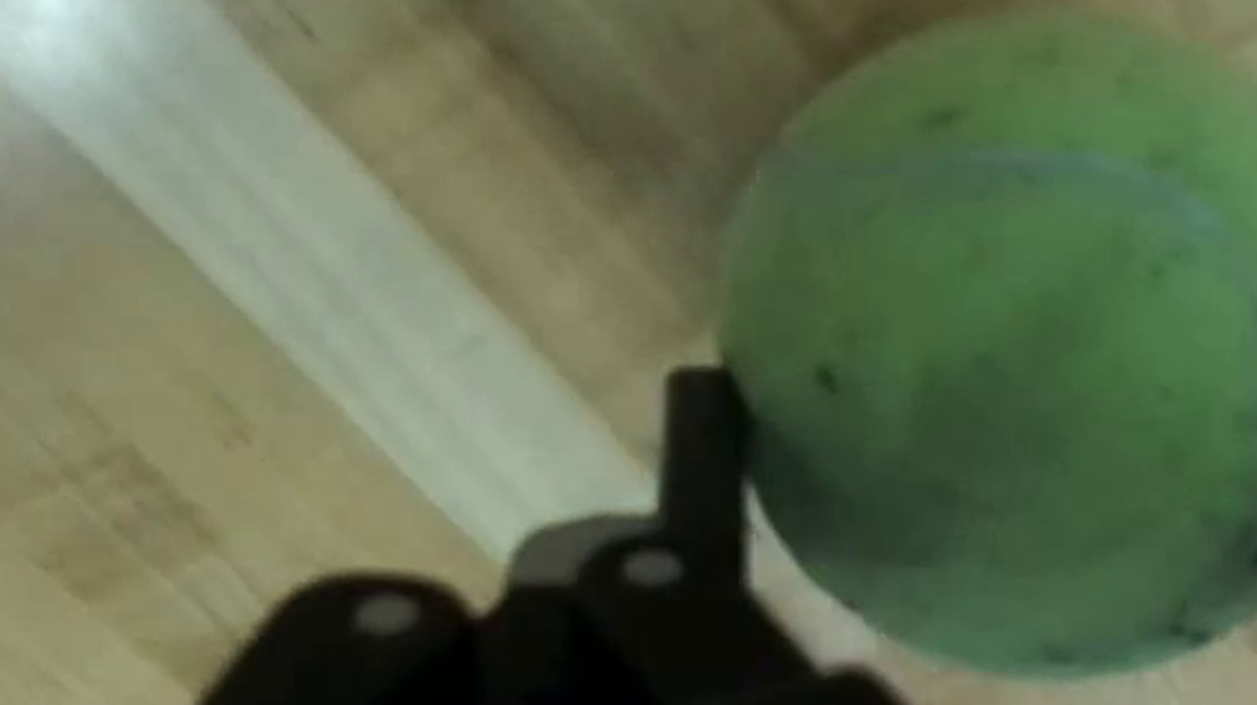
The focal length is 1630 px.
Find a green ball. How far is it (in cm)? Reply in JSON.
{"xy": [1048, 334], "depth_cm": 14.3}
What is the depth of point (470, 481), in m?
0.224
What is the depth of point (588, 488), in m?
0.225
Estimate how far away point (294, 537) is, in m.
0.227
